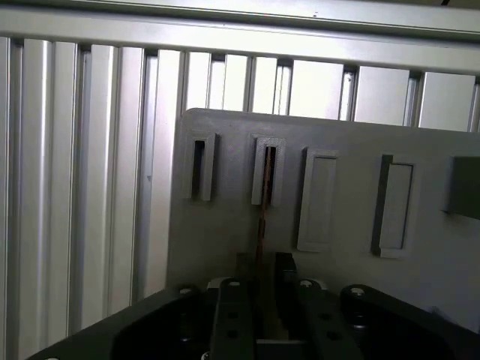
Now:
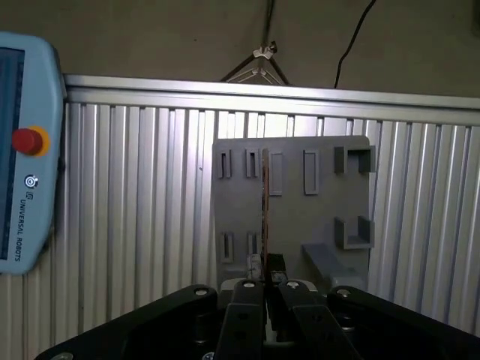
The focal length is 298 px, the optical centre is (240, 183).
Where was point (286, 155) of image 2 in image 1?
[338, 154]
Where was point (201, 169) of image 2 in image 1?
[148, 178]
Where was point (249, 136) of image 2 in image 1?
[256, 106]
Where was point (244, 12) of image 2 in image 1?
out of view
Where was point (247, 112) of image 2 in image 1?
[252, 57]
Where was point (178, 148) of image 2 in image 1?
[98, 132]
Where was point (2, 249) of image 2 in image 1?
out of view
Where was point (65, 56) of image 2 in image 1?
hidden
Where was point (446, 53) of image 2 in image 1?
out of view
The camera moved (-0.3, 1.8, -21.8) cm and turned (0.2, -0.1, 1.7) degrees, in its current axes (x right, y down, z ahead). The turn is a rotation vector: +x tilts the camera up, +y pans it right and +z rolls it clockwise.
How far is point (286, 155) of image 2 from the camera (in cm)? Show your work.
In image 1: (338, 154)
Lens distortion: small
Corrected for the turn = (338, 154) rotated by (-0.2, 0.1, -1.7) degrees = (338, 152)
Parallax in x = 338 - 286 = 52 px
Pixels from centre = 338 - 240 = 98 px
Depth = (focal length * move right - pixels from centre * move ahead) / parallax = (298 * (-0.3) - 98 * (-21.8)) / 52 = (-89.4 - (-2136.4)) / 52 = 2047 / 52 = 39.4 cm
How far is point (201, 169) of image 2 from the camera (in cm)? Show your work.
In image 1: (148, 178)
Lens distortion: small
Corrected for the turn = (148, 178) rotated by (-0.2, 0.1, -1.7) degrees = (148, 182)
Parallax in x = 148 - 201 = -53 px
Pixels from centre = 148 - 240 = -92 px
Depth = (focal length * move right - pixels from centre * move ahead) / parallax = (298 * (-0.3) - (-92) * (-21.8)) / (-53) = (-89.4 - 2005.6) / (-53) = -2095 / (-53) = 39.5 cm
